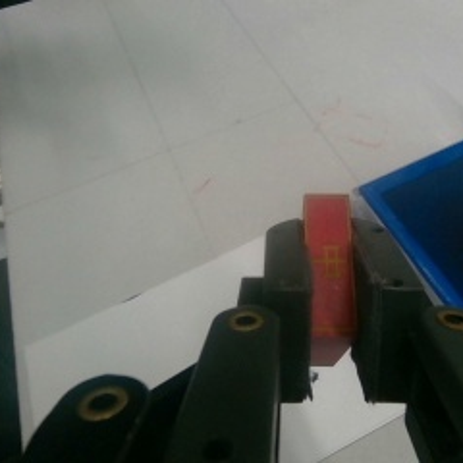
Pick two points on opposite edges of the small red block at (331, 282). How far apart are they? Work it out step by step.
Real size ~ 4.0 cm
Opposite edges: (326, 194), (336, 362)
Size in pixels = sqrt((336 - 326)**2 + (362 - 194)**2) = 168 px
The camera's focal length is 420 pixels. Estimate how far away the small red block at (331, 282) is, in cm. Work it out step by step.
Distance = focal length * real size / size in pixels = 420 * 4.0 / 168 = 10.0 cm
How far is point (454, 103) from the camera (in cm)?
27.0
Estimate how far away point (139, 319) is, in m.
0.207
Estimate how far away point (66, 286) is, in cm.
22.2
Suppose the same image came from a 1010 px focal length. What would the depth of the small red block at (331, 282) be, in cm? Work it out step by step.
Distance = focal length * real size / size in pixels = 1010 * 4.0 / 168 = 24.0 cm
